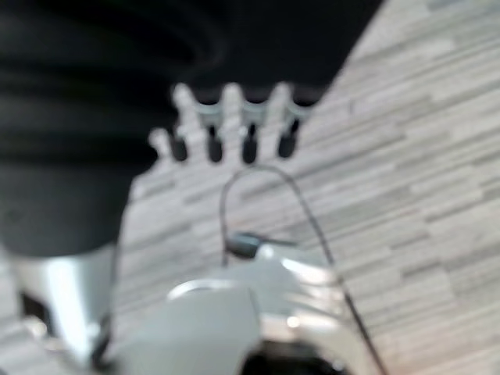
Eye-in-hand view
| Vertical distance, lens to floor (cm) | 62 |
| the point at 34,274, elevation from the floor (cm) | 50 |
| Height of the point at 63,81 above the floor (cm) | 57 |
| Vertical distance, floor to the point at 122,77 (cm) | 57 |
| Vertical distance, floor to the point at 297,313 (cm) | 33 |
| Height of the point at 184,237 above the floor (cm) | 0 |
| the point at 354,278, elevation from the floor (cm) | 0 |
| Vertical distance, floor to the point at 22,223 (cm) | 52 |
